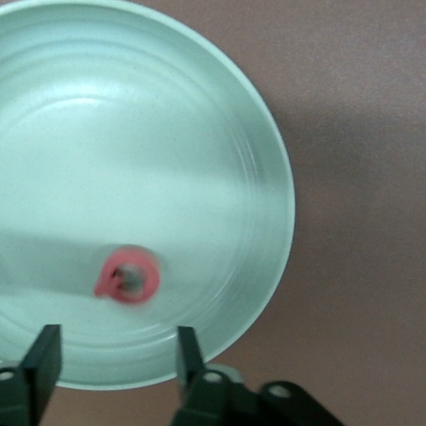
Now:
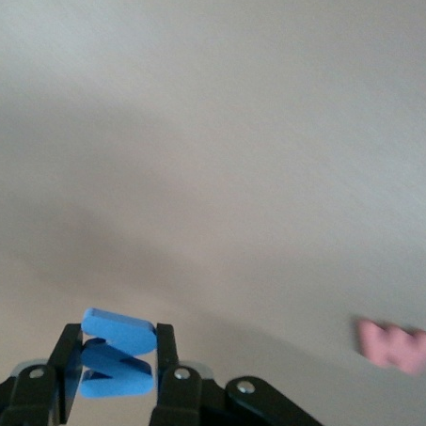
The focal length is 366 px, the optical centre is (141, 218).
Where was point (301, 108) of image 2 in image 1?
out of view
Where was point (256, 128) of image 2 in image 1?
out of view
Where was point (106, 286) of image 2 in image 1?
out of view
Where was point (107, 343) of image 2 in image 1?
moved
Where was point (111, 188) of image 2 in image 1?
out of view
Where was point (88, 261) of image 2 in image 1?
out of view
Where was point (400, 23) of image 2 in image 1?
out of view
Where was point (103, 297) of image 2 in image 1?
out of view
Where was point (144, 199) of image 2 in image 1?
out of view
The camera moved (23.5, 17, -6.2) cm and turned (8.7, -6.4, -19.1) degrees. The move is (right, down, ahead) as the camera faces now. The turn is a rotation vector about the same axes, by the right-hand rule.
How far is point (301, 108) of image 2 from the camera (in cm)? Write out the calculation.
In image 1: out of view, so can't triangulate
Estimated depth ≈ 19.7 cm
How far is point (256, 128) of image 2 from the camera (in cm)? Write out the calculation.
In image 1: out of view, so can't triangulate
Estimated depth ≈ 20.5 cm
